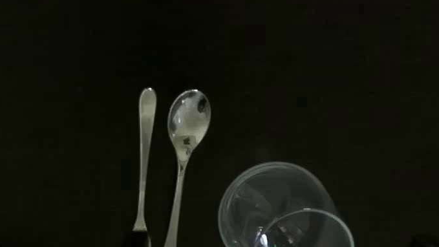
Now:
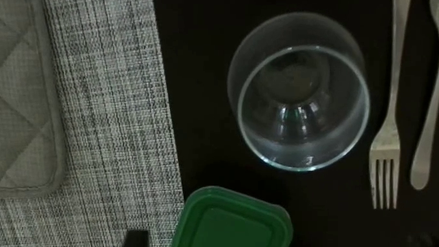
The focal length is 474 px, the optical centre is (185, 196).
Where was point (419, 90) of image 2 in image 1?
[164, 198]
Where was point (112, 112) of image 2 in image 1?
out of view
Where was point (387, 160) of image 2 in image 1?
out of view
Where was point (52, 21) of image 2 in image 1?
out of view
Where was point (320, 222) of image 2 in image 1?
out of view
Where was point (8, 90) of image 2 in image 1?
out of view
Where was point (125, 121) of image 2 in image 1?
out of view
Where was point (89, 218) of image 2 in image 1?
out of view
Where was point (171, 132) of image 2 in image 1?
out of view
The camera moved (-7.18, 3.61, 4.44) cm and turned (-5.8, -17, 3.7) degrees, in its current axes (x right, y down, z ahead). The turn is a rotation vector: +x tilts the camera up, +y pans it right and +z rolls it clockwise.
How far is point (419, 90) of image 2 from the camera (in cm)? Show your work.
Same point in image 1: (164, 198)
Lens distortion: small
Corrected for the turn = (164, 198) rotated by (5.8, 17, -3.7) degrees = (306, 146)
Disparity in x = 306 − 419 = -113 px
Pixels from centre = 306 − 185 = 121 px
Depth = (focal length × move right − pixels from centre × move ahead) ÷ disparity = (474 × (-7.18) − 121 × 4.44) ÷ (-113) = (-3403.32 − 537.24) ÷ (-113) = -3940.56 ÷ (-113) = 34.9 cm
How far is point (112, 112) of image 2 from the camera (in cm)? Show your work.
Same point in image 1: out of view, so can't triangulate
Depth by eye ≈ 39.3 cm
